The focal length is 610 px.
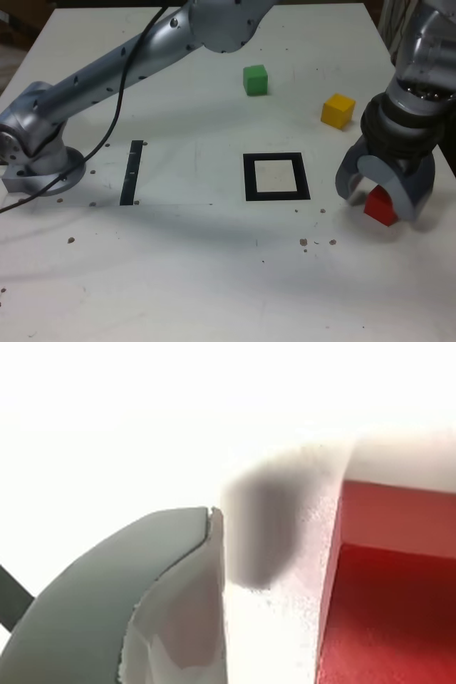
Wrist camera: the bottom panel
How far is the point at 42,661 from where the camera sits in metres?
0.08

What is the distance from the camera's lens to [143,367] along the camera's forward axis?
159 mm

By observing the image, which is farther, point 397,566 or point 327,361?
point 327,361

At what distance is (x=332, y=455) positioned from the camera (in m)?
0.16

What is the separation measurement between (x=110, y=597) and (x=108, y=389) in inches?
3.41

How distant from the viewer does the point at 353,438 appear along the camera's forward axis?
0.16 meters

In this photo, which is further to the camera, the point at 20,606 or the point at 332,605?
the point at 20,606

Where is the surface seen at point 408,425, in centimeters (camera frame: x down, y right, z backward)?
(-2.1, 4.4, -15.3)

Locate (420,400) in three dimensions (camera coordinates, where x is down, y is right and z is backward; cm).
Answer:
(-2.7, 4.6, -15.0)

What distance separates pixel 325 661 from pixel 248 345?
0.08m

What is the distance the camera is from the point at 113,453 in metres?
0.17

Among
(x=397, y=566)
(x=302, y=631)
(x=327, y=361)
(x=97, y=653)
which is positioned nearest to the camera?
(x=97, y=653)

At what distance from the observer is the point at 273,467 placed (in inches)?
6.41

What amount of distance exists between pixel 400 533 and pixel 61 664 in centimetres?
8.0

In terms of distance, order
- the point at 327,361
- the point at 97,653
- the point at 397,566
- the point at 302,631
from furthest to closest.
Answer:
the point at 302,631
the point at 327,361
the point at 397,566
the point at 97,653

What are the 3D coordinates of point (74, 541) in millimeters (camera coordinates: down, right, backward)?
(9, -46, -181)

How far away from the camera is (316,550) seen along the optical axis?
16.9 centimetres

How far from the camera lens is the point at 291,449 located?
16.0 centimetres

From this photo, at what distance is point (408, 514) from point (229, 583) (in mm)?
59

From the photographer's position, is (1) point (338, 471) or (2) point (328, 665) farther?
(1) point (338, 471)

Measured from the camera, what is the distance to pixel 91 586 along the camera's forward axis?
9.3 centimetres

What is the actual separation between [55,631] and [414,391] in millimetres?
105

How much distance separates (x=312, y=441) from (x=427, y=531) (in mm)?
40
